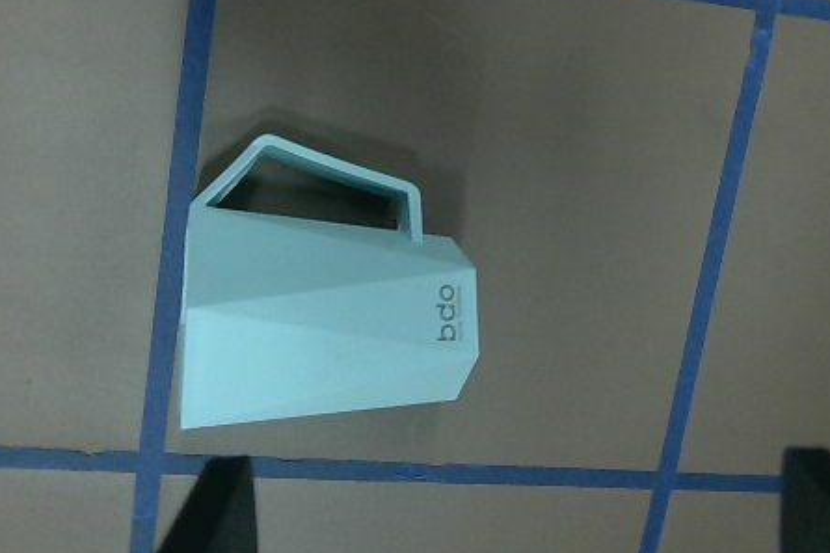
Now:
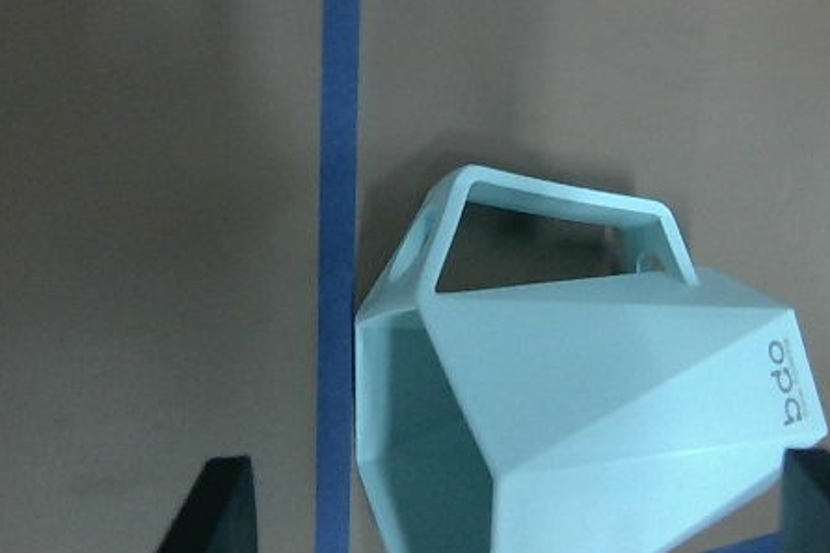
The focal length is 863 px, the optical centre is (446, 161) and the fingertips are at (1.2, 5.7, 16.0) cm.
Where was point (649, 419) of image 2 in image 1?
[319, 306]
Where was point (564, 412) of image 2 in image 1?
[256, 286]
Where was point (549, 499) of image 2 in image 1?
[233, 335]
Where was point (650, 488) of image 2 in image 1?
[316, 351]
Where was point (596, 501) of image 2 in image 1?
[267, 346]
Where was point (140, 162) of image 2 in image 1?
[57, 98]
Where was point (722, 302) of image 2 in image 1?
[421, 254]
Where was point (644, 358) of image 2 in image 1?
[333, 271]
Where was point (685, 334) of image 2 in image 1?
[367, 263]
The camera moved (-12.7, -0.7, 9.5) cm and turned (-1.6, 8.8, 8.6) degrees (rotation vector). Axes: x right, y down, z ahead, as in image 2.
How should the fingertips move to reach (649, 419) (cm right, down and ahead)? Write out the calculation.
Same point in image 1: (319, 306)
Lens distortion: small
With the camera's turn undone = (319, 306) rotated by (1.6, -8.8, -8.6) degrees = (203, 314)
Disparity in x = 203 - 649 = -446 px
Pixels from centre = 203 - 446 = -243 px
Depth = (focal length * move right - pixels from centre * move ahead) / disparity = (863 * (-12.7) - (-243) * 9.5) / (-446) = (-10960.1 - (-2308.5)) / (-446) = -8651.6 / (-446) = 19.4 cm
Right of the camera = (x - centre x) * depth / focal length = (649 - 446) * 19.4 / 863 = 4.6 cm
Down from the camera = (y - centre y) * depth / focal length = (419 - 161) * 19.4 / 863 = 5.8 cm
Offset = (right, down, depth) - fingertips = (4.6, 5.8, 19.4) - (1.2, 5.7, 16.0) = (3.4, 0.1, 3.4) cm
Is that point where the fingertips would close? no
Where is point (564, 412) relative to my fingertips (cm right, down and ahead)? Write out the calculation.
Same point in image 1: (256, 286)
Lens distortion: small
With the camera's turn undone = (256, 286) rotated by (1.6, -8.8, -8.6) degrees = (133, 305)
Disparity in x = 133 - 564 = -431 px
Pixels from centre = 133 - 446 = -313 px
Depth = (focal length * move right - pixels from centre * move ahead) / disparity = (863 * (-12.7) - (-313) * 9.5) / (-431) = (-10960.1 - (-2973.5)) / (-431) = -7986.6 / (-431) = 18.5 cm
Right of the camera = (x - centre x) * depth / focal length = (564 - 446) * 18.5 / 863 = 2.5 cm
Down from the camera = (y - centre y) * depth / focal length = (412 - 161) * 18.5 / 863 = 5.4 cm
Offset = (right, down, depth) - fingertips = (2.5, 5.4, 18.5) - (1.2, 5.7, 16.0) = (1.3, -0.3, 2.5) cm
Is that point where the fingertips would close? no
